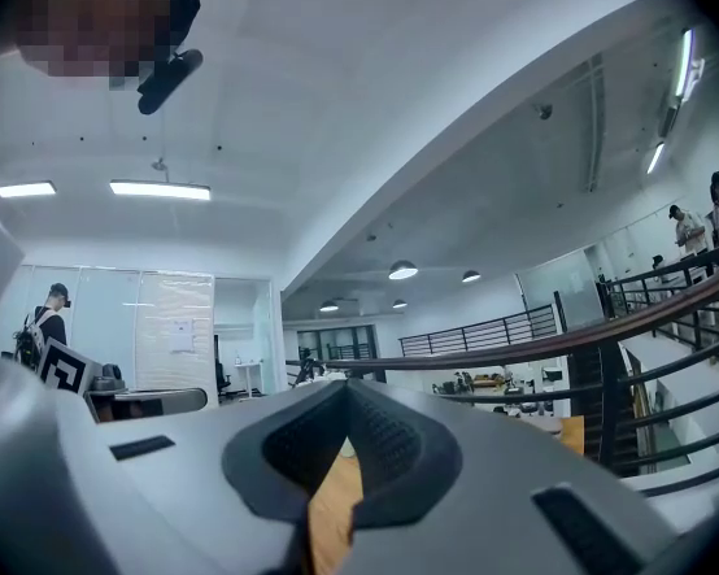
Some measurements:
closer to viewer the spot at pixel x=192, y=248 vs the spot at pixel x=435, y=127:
the spot at pixel x=435, y=127
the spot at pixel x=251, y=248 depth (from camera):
9.8 feet
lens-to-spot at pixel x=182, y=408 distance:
0.5 feet
